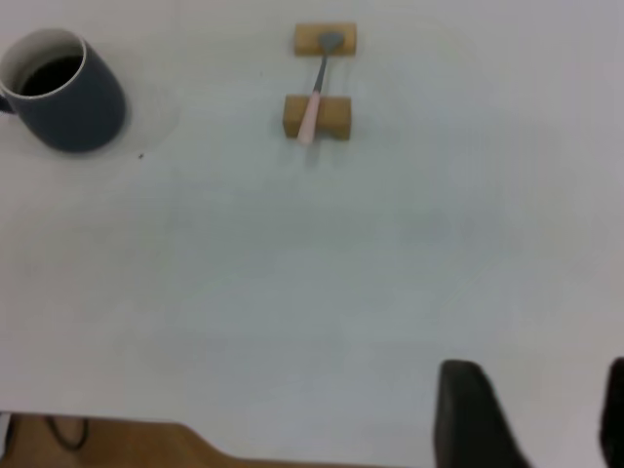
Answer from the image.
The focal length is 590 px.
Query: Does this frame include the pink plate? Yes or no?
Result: no
Query: If I'm looking through this camera, how far away is the spoon? Answer in centimetres. Reply in plain English.
Result: Estimated at 57.6 centimetres.
Query: Locate the cup and estimate the distance from the camera (centimetres).
Result: (x=73, y=102), 55.2 centimetres
